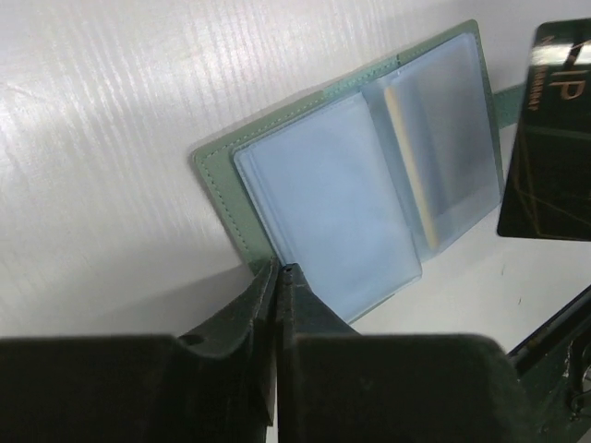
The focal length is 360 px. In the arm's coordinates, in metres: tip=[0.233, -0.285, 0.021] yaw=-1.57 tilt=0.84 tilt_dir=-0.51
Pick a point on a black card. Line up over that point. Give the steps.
Black card: at (547, 200)
Spot straight below the gripper: (282, 271)
Gap right in the image ≈ 0.098 m
Gap up in the image ≈ 0.028 m
Image right, in the arm's axes = (cos(yaw), sin(yaw)) = (cos(-1.57), sin(-1.57)) = (0.001, -1.000)
Image up, in the arm's axes = (-sin(yaw), cos(yaw)) = (1.000, 0.001)
Move = gap right · image right + gap up · image up = 0.098 · (0.001, -1.000) + 0.028 · (1.000, 0.001) = (0.028, -0.098) m
Target = tip + move = (0.233, -0.285) + (0.028, -0.098) = (0.261, -0.383) m
Distance to move = √(0.028² + (-0.098)²) = 0.102 m
Lined up to begin with (within 0.02 m)? 0.102 ≥ 0.02, so no
